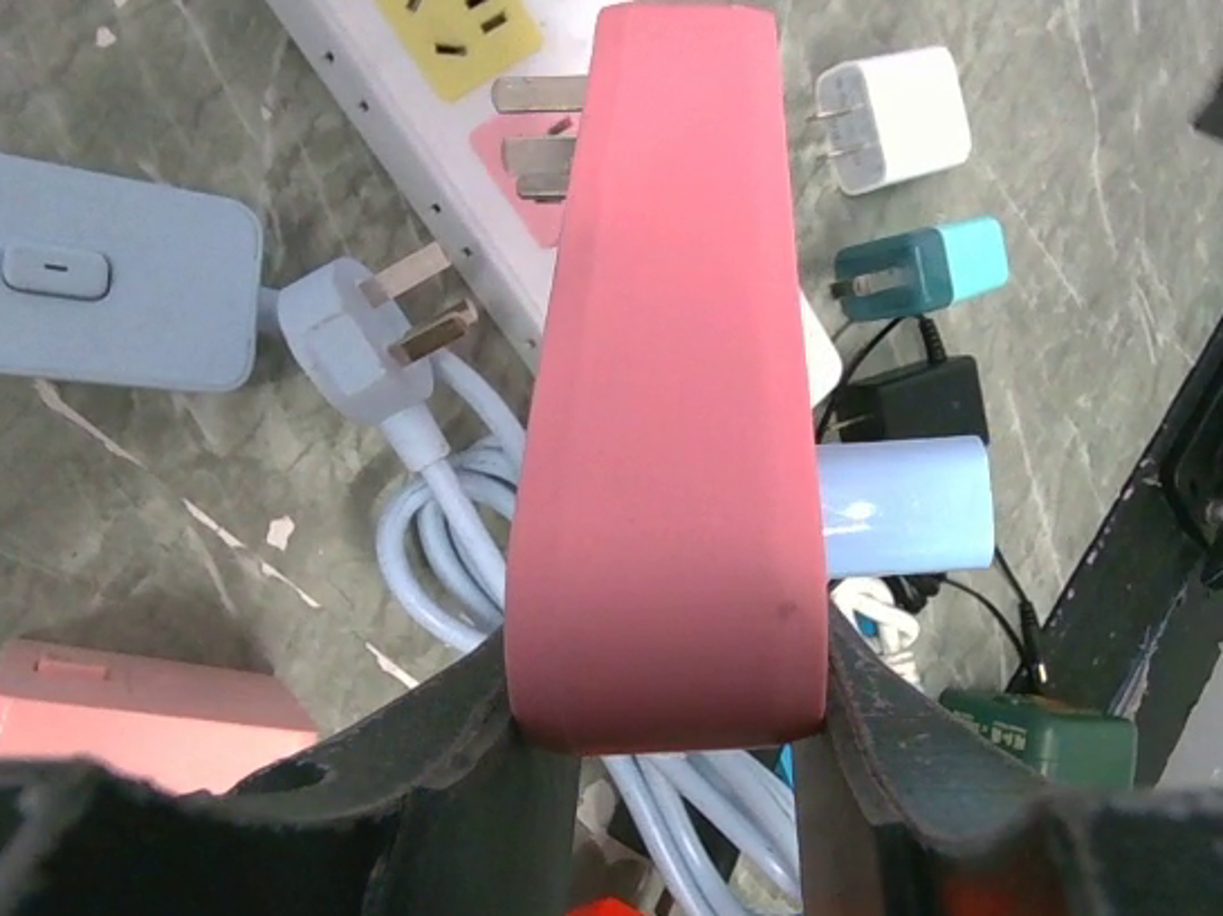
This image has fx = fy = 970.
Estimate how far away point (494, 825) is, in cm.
8.7
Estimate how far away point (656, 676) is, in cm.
8.9
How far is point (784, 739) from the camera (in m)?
0.095
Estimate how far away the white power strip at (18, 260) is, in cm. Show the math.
Real size ≈ 4.3 cm
Edges: (7, 372), (28, 160)
Apparent size = √((28 - 7)² + (372 - 160)²) = 213 px
Depth = focal length × real size / apparent size = 970 × 4.3 / 213 = 19.6 cm
